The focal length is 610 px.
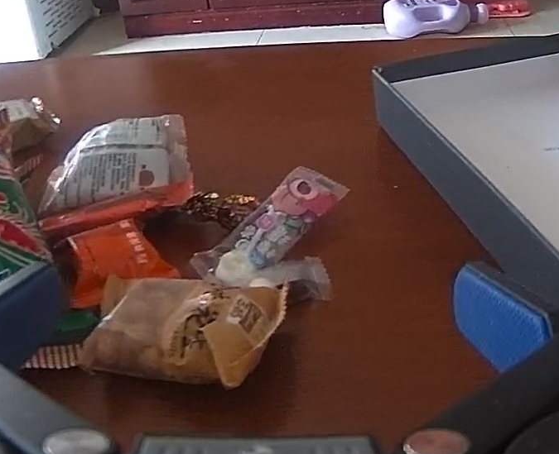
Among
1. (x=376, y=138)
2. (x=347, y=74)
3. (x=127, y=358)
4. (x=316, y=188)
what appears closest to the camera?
(x=127, y=358)

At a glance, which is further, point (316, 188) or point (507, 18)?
point (507, 18)

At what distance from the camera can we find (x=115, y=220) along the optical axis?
33.9 centimetres

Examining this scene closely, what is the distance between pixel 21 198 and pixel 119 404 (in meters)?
0.108

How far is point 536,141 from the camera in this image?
1.210ft

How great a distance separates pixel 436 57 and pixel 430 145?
0.103 m

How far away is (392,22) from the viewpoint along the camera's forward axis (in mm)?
1772

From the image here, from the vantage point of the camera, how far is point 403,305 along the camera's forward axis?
283 millimetres

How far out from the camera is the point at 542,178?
0.338 m

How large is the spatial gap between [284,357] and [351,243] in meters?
0.083

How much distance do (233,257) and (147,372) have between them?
8.5 cm

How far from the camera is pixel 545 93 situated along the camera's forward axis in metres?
0.415

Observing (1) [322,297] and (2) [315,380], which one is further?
(1) [322,297]

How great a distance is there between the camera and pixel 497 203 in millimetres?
269

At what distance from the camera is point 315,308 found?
28.8cm

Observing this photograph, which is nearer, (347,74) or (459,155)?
(459,155)

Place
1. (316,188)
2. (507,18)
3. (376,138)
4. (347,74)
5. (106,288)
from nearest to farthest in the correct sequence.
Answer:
1. (106,288)
2. (316,188)
3. (376,138)
4. (347,74)
5. (507,18)

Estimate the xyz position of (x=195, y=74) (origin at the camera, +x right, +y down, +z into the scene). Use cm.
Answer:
(-7.5, -13.6, 53.9)

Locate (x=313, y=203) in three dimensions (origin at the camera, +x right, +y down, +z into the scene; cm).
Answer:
(1.8, -1.2, 33.0)

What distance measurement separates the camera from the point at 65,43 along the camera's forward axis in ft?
6.884

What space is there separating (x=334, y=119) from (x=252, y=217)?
14.4 centimetres

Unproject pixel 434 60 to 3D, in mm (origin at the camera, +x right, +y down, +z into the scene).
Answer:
(107, -112, 405)

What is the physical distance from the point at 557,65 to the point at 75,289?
1.216 feet
